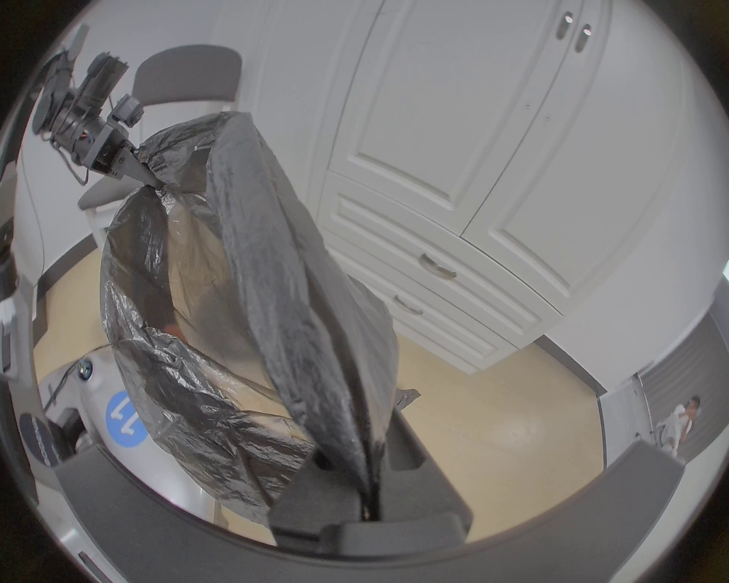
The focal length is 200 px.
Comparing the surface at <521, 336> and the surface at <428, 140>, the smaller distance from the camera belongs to the surface at <428, 140>.
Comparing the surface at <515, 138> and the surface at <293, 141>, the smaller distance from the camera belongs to the surface at <515, 138>.
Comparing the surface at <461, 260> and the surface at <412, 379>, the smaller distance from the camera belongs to the surface at <461, 260>.
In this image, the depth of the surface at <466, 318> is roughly 570 mm.
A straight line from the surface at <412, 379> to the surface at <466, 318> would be 283 mm long.
